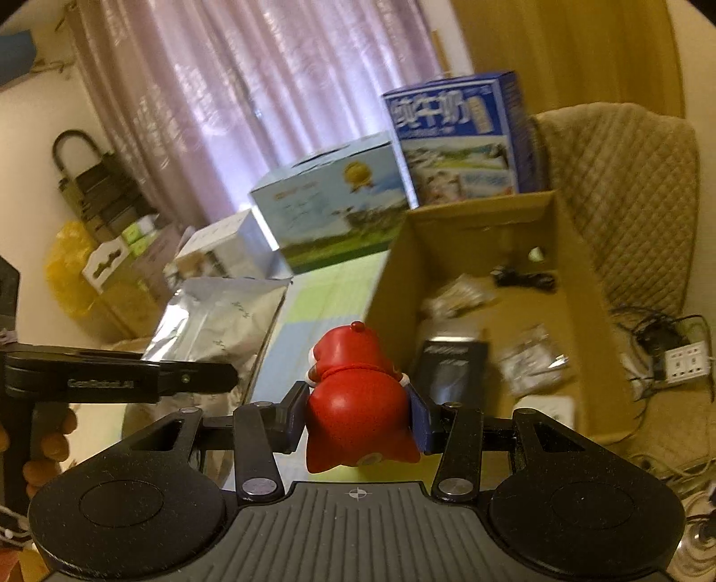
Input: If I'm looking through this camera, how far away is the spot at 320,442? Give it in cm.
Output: 11.5 cm
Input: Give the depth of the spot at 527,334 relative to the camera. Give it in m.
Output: 0.349 m
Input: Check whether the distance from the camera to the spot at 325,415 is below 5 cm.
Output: no
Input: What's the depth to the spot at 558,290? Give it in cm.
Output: 40.5 cm
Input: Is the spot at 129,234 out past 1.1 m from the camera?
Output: yes
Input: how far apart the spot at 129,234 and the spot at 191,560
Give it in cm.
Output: 174.6 cm
